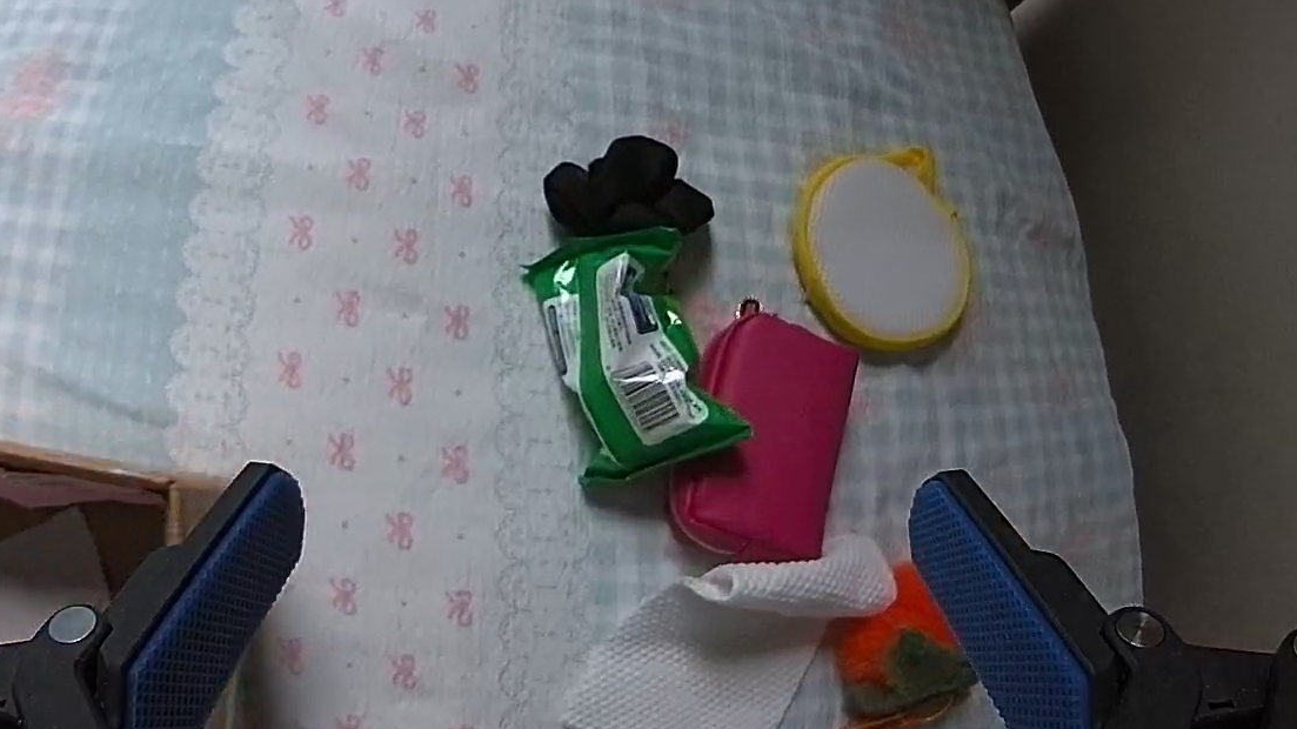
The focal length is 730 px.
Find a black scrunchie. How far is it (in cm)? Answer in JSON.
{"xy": [628, 184], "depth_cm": 30.9}
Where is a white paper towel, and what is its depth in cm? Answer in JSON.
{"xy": [704, 671], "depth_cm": 28.5}
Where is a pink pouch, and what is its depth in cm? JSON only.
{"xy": [769, 442], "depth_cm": 28.8}
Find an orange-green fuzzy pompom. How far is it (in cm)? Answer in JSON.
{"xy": [898, 654], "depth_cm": 25.8}
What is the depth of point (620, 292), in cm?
28.2
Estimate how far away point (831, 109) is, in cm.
40.2
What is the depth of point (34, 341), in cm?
24.9
